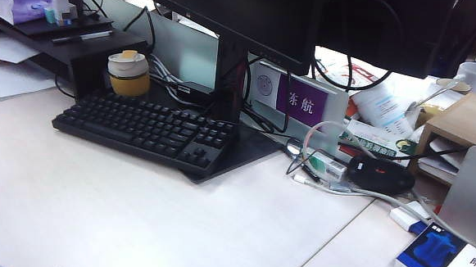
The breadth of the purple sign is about 10.2 cm.
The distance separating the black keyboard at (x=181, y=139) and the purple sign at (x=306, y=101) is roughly 24.6 cm.
